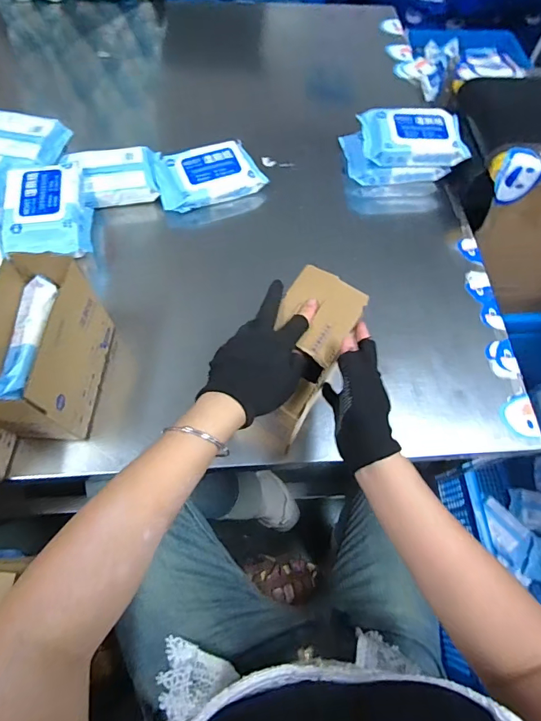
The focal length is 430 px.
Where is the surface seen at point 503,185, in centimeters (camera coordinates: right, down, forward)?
(38.9, -29.2, 71.1)

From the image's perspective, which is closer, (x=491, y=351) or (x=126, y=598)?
(x=126, y=598)

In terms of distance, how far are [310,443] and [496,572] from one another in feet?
0.859

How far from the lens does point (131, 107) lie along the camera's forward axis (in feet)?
4.029

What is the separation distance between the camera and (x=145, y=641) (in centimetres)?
52.1

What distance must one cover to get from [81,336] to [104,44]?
950mm

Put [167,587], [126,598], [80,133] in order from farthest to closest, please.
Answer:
[80,133] → [167,587] → [126,598]

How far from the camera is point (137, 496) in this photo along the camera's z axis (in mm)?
318

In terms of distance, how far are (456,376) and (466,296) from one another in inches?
5.76

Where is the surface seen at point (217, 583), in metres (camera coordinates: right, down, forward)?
(-0.070, 0.295, 0.563)

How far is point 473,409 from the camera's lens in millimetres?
621

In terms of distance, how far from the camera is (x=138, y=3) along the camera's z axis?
3.350 ft

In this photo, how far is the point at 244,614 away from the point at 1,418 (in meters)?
0.384

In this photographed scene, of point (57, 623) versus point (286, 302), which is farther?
point (286, 302)

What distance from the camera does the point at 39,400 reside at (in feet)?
1.471

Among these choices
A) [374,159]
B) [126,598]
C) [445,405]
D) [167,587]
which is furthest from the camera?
[374,159]

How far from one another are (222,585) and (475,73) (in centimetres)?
97.0

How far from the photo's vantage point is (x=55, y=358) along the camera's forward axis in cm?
47.5

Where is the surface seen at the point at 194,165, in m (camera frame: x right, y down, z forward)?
(-0.129, -0.332, 0.726)

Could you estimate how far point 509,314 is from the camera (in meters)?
1.369

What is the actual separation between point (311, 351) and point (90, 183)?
1.640 feet

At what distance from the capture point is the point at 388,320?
0.654 m

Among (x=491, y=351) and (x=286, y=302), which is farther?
(x=491, y=351)
